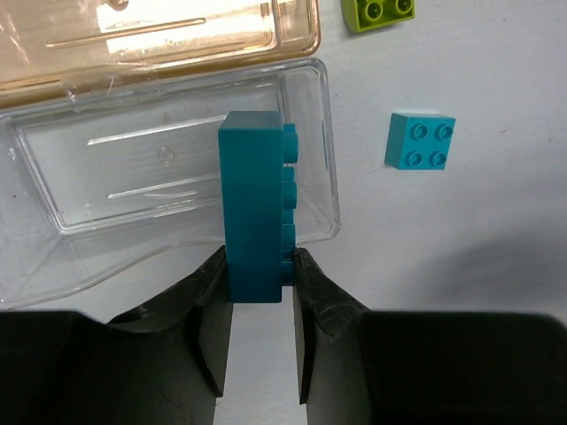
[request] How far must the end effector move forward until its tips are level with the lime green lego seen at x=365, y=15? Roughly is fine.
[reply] 10 cm along the approach axis.
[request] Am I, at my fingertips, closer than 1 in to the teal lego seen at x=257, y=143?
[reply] No.
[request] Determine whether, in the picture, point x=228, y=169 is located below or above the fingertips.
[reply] In the picture, point x=228, y=169 is above the fingertips.
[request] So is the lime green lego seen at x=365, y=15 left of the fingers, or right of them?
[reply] Pretty sure it's right.
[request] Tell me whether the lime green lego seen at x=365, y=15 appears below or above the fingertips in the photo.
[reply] In the photo, the lime green lego seen at x=365, y=15 is above the fingertips.
